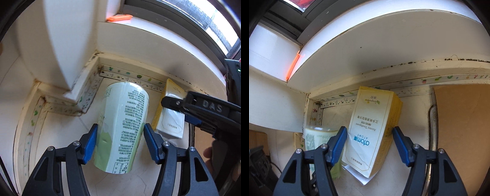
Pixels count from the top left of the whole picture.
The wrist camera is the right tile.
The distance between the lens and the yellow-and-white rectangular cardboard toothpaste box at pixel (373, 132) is 10 cm.
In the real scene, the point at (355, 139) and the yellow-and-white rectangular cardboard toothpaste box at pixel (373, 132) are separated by 3 cm, point to point.
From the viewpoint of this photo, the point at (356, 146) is 11 cm away.
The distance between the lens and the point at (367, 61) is 11 cm.
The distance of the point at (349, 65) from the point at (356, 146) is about 11 cm.
